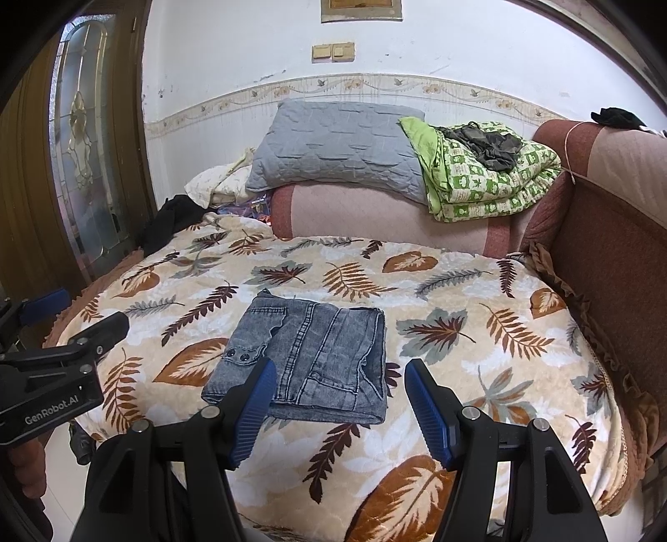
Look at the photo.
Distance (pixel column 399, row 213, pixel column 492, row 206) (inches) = 10.9
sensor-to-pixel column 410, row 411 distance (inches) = 12.3
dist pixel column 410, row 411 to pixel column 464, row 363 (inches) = 5.2
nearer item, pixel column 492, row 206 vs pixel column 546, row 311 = pixel column 546, row 311
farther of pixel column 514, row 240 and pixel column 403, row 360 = pixel column 514, row 240
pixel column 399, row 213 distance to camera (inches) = 28.2
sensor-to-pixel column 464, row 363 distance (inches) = 14.7
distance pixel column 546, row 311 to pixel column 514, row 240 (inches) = 12.9
